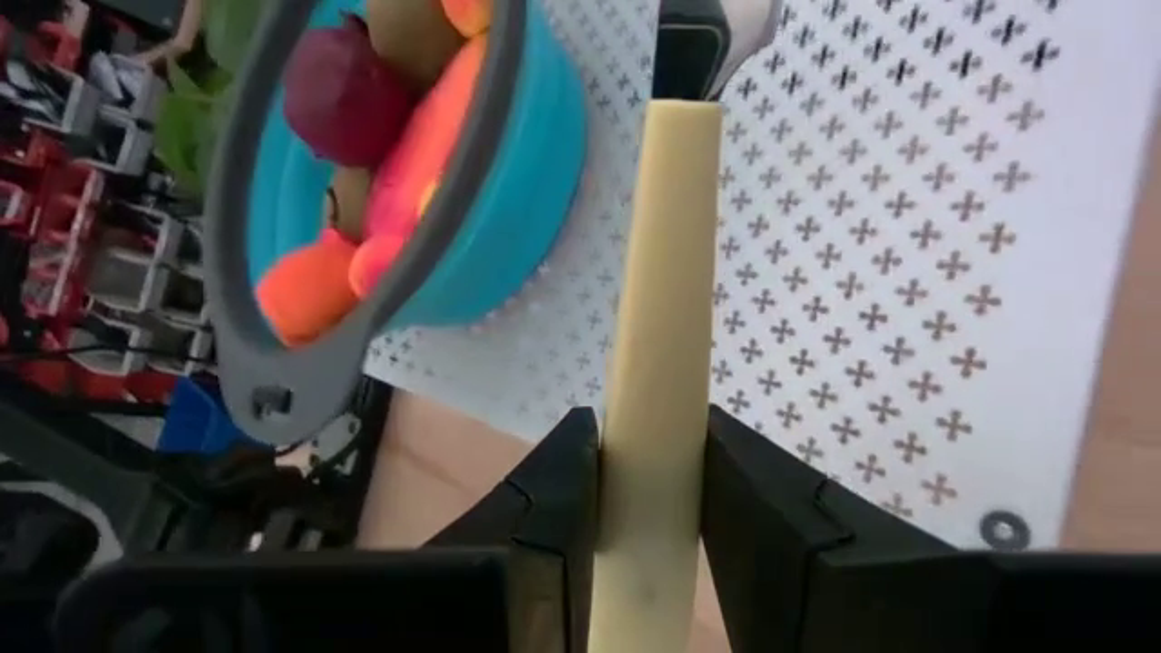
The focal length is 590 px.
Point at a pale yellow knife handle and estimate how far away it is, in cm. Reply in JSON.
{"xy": [659, 365], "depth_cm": 9.2}
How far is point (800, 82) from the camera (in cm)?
18.4
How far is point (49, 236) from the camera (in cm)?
153.8
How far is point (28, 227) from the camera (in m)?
1.511
